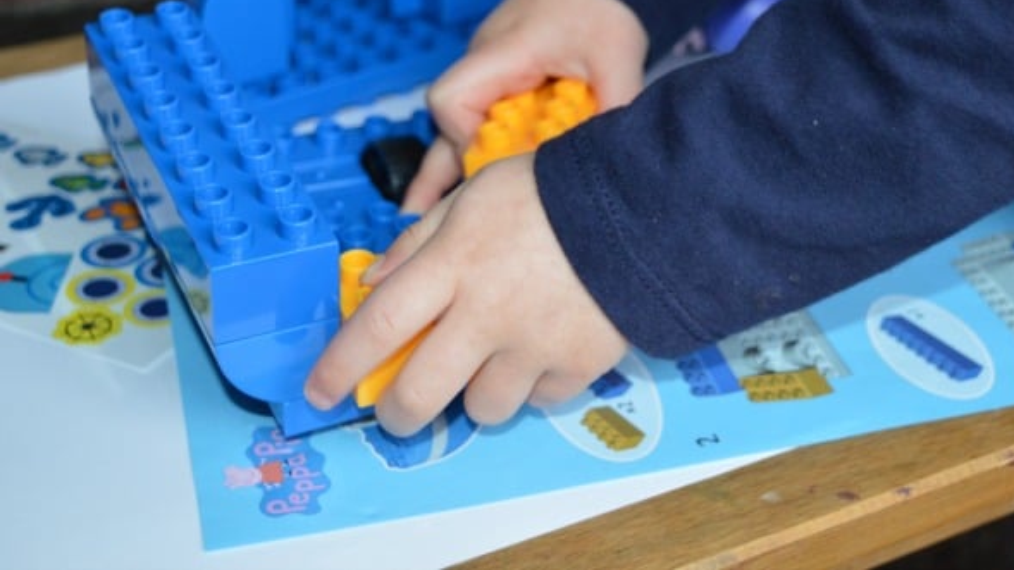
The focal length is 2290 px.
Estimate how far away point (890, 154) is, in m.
0.765
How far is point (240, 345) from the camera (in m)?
0.777
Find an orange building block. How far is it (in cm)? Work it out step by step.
Position in the image: (350, 307)
Opposite edges: (350, 250), (384, 390)
Span in the image = sqrt((384 - 350)^2 + (390 - 250)^2) = 144 px
Real span ≈ 5.0 cm
Depth = focal length * real span / span in the image = 2290 * 5.0 / 144 = 79.5 cm
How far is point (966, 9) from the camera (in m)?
0.763
